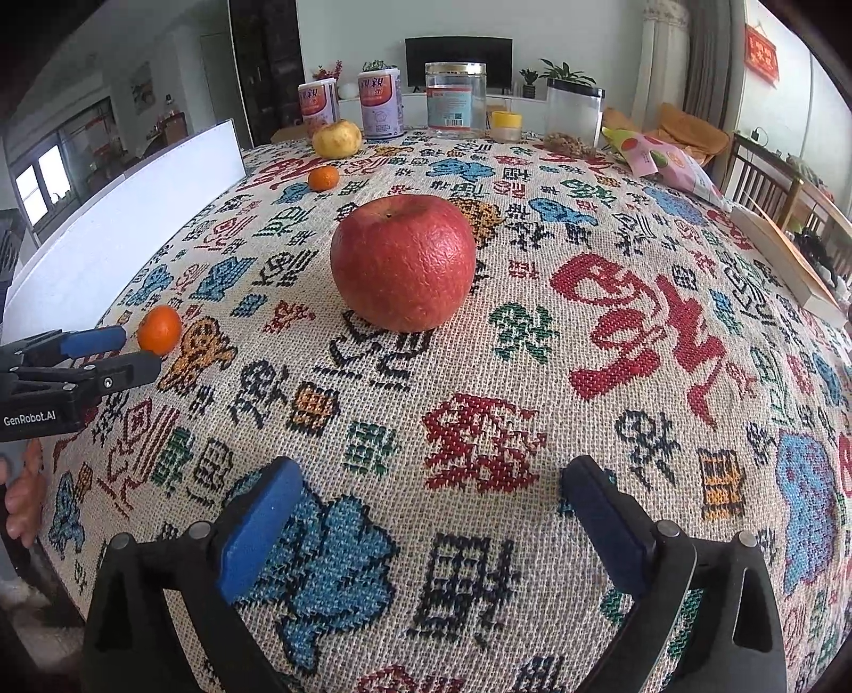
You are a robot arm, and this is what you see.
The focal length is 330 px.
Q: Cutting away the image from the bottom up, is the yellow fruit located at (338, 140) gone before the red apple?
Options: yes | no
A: no
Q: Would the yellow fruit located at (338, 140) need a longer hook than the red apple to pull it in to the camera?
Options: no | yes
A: yes
